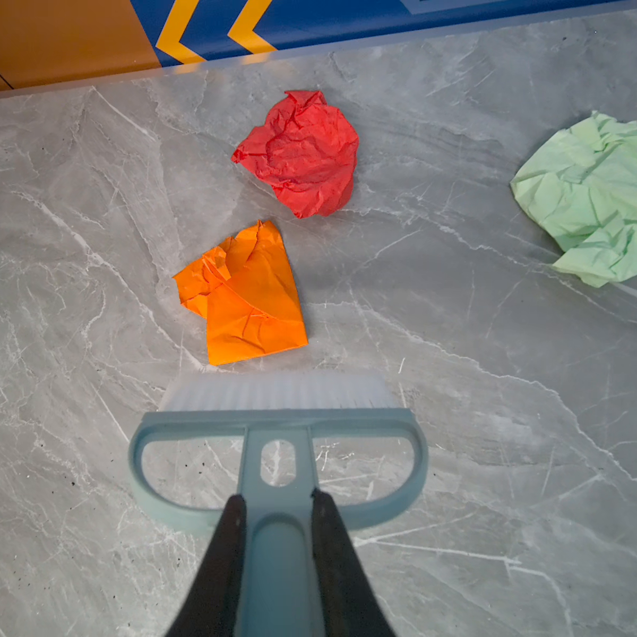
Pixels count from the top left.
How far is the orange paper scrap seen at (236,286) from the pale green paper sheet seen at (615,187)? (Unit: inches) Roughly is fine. 11
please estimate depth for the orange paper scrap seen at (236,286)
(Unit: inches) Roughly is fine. 11
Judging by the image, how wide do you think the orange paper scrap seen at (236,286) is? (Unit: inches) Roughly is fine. 3
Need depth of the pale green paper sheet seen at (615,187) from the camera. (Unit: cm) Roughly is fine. 26
